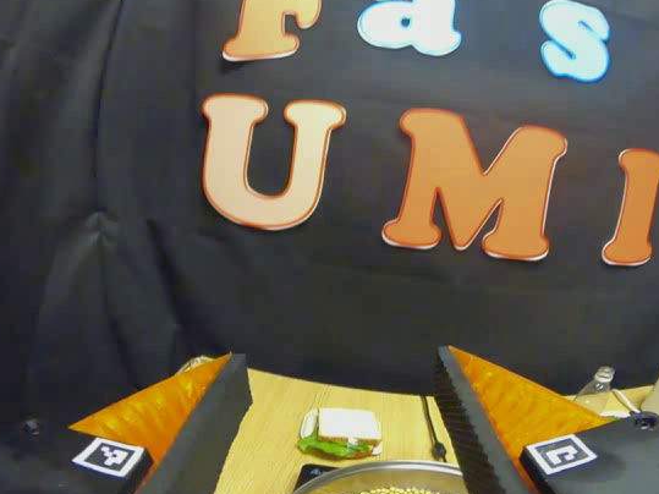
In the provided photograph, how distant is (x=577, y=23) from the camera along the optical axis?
650mm

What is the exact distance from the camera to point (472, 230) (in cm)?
80.0

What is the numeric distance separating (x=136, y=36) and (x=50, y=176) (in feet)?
1.532

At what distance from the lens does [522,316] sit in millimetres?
836

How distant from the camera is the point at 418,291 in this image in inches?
33.56

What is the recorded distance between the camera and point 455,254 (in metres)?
0.824

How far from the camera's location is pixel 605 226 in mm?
761

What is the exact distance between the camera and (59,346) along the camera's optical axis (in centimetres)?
73.5

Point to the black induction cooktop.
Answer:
(311, 476)

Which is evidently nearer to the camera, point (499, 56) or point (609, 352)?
point (499, 56)

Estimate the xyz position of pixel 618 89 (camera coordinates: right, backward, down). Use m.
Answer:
(0.701, -0.676, -0.389)

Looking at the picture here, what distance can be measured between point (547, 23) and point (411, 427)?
1.044 m

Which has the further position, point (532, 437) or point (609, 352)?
point (609, 352)

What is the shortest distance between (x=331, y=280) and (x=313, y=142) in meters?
0.347

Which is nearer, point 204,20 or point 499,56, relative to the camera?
point 499,56

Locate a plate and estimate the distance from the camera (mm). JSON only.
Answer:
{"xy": [311, 422], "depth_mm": 668}

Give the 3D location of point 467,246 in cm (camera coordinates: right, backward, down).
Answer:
(29.8, -81.2, 0.6)

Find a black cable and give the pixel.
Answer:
(437, 445)

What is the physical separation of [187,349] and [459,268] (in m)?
0.740

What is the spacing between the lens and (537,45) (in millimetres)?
686
